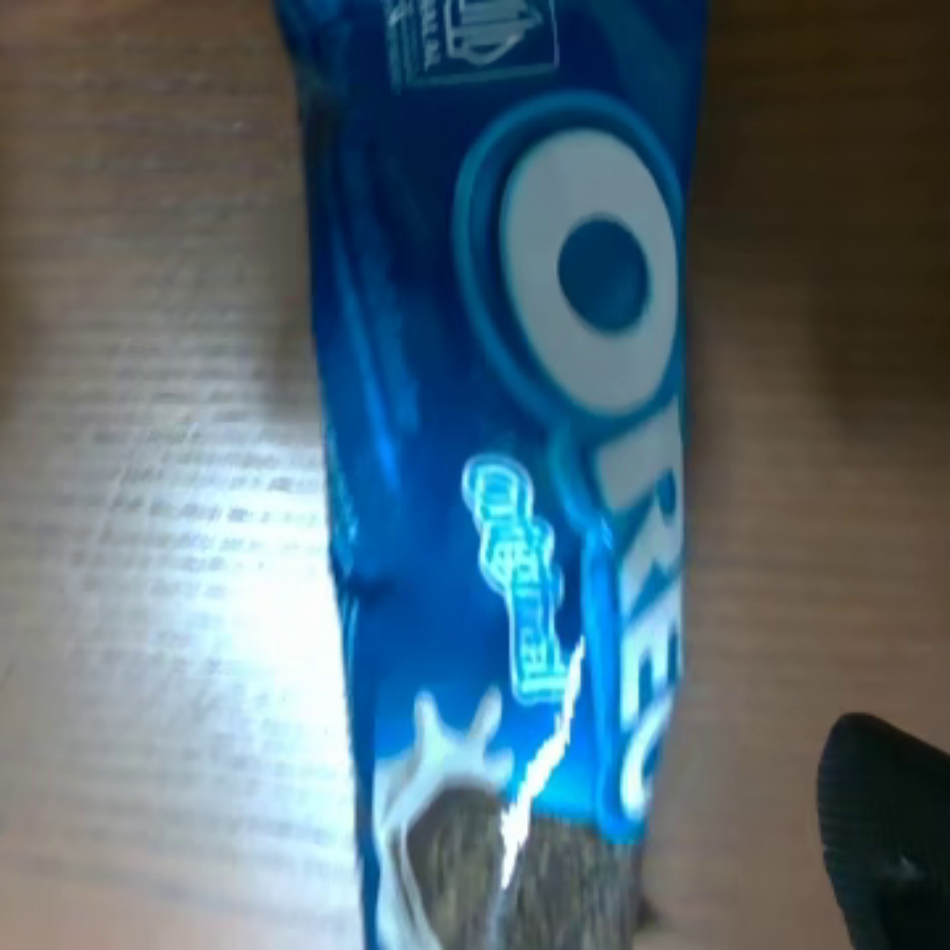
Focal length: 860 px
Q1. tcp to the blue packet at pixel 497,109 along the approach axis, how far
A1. 18 mm

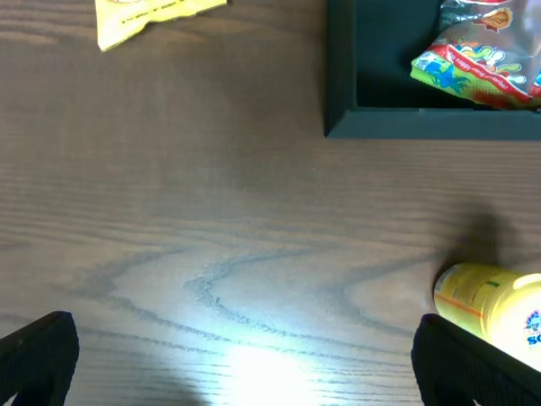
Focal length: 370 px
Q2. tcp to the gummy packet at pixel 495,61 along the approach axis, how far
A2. 206 mm

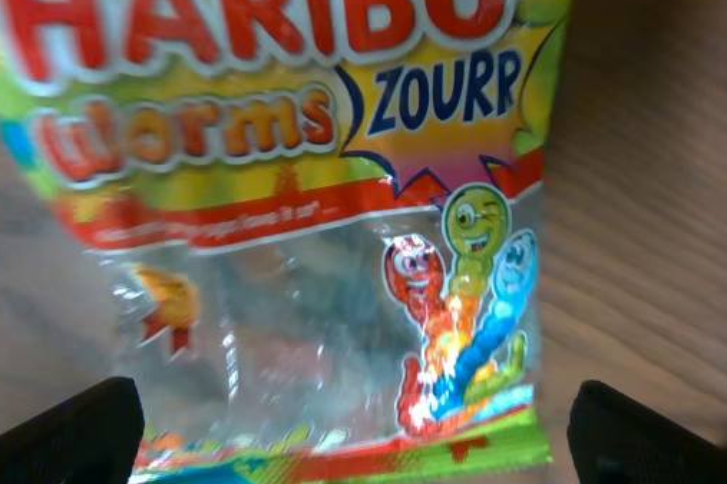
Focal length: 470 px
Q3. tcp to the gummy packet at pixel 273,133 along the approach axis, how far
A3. 28 mm

